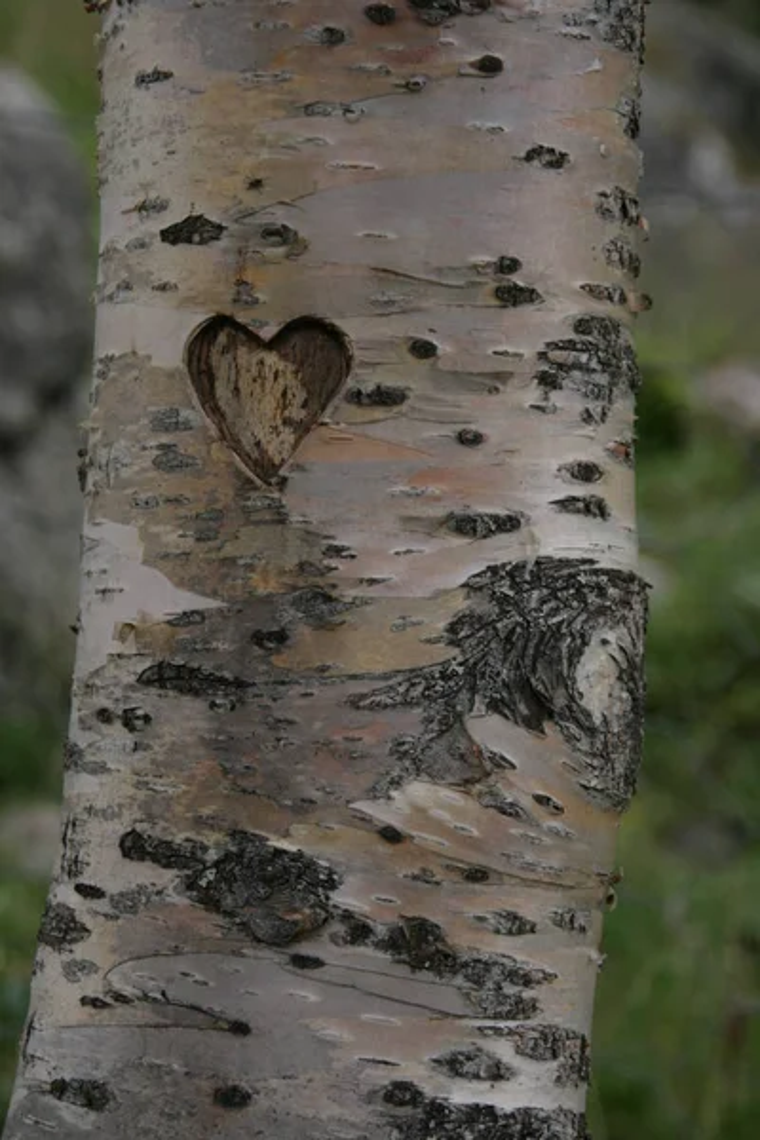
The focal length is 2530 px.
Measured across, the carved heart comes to 0.07 meters.
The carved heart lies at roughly 1.22 meters from the camera.
